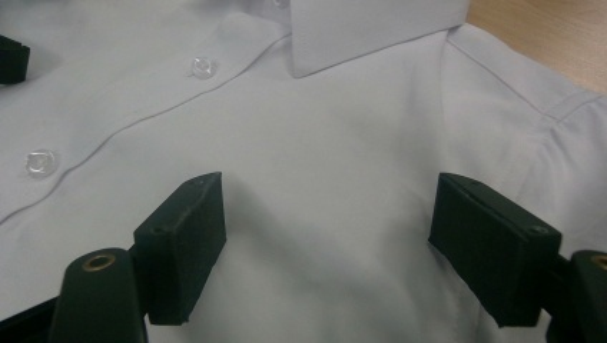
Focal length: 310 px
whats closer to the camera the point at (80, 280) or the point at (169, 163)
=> the point at (80, 280)
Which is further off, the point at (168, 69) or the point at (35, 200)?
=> the point at (168, 69)
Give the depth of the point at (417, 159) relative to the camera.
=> 10.8cm
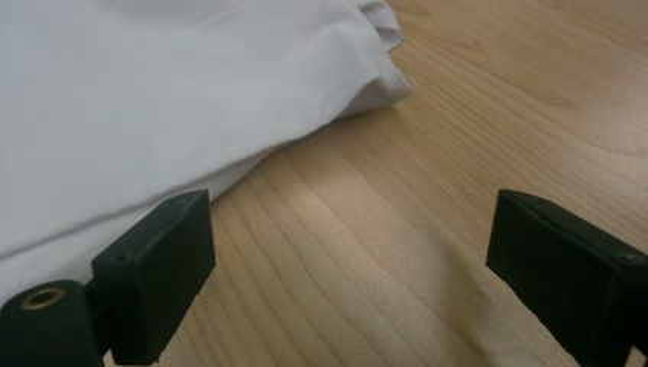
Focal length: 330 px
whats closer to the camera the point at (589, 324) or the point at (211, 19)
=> the point at (589, 324)
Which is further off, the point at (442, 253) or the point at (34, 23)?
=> the point at (34, 23)
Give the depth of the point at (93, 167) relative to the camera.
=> 13.0cm
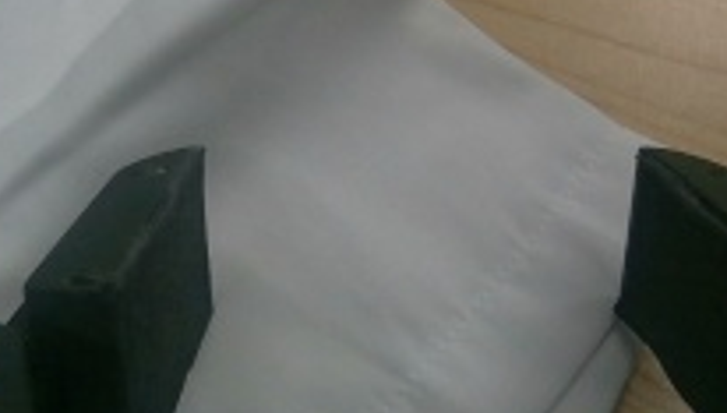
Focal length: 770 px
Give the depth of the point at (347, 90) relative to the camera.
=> 10.8cm
